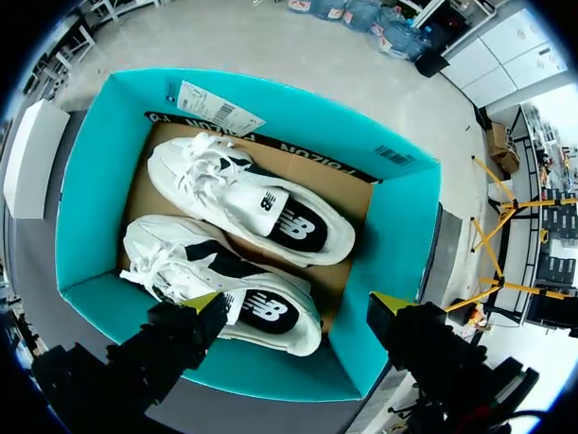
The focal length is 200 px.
The range from the camera to the spot at (263, 94) is 155 millimeters.
The range from the camera to the spot at (249, 121) is 215 millimeters.
The range from the camera to the spot at (326, 214) is 210 millimeters.
The range from the camera to the spot at (351, 327) is 234 millimeters.
